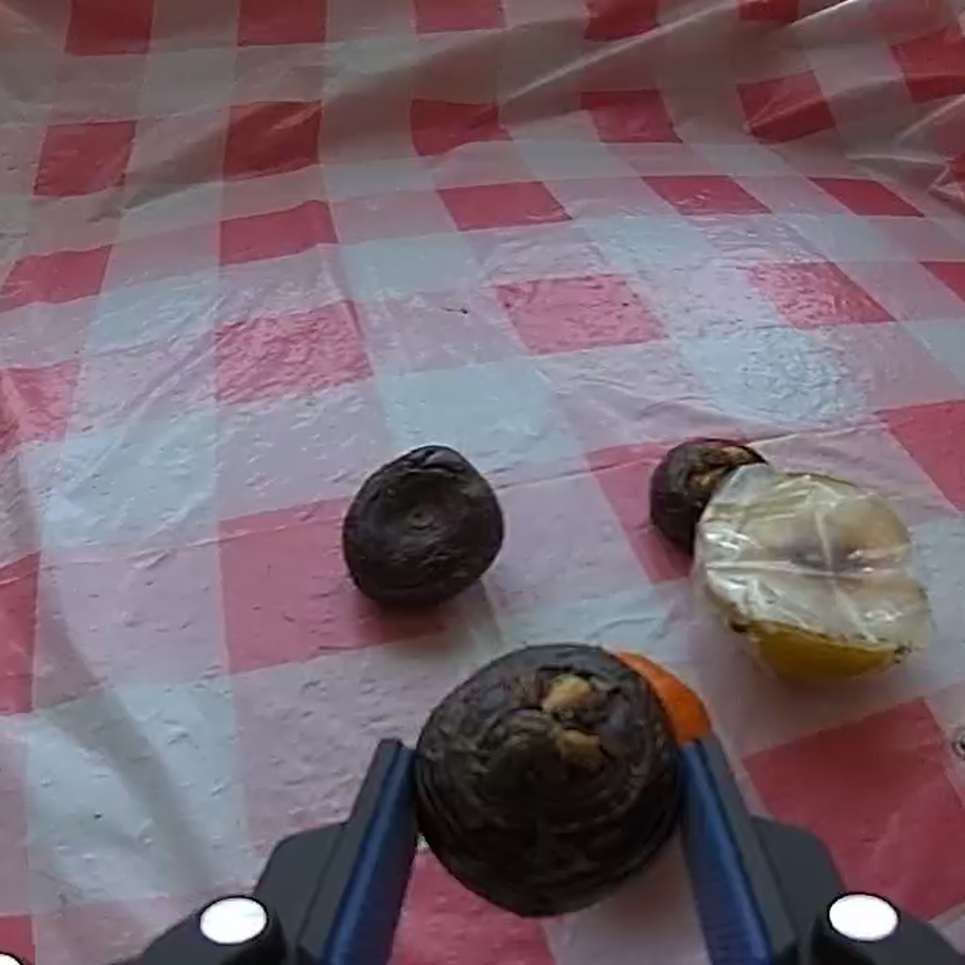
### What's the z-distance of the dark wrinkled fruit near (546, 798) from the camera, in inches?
4.1 inches

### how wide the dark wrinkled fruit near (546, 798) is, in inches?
1.4 inches

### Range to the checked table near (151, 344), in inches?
11.5 inches

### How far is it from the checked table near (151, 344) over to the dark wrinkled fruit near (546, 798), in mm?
268 millimetres

